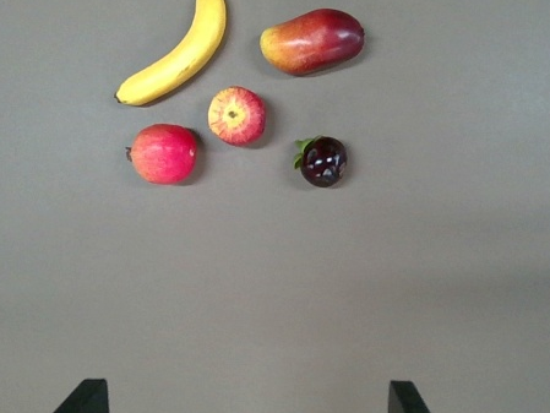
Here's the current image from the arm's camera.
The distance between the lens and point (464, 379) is 628 mm.
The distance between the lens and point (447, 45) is 588 mm.
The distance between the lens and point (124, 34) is 628 mm.
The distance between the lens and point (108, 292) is 666 mm.
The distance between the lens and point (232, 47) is 617 mm.
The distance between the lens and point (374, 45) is 597 mm.
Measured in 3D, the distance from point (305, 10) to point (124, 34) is 238 mm.
